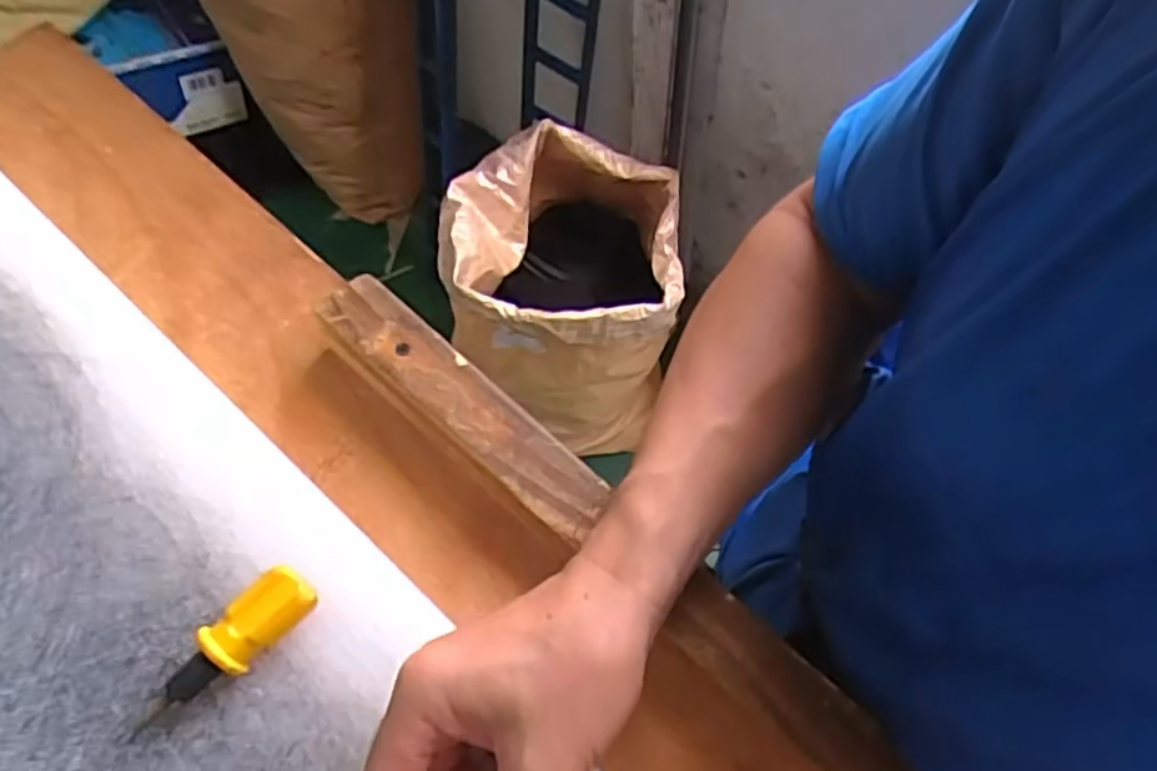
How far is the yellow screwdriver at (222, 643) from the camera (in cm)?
34.4
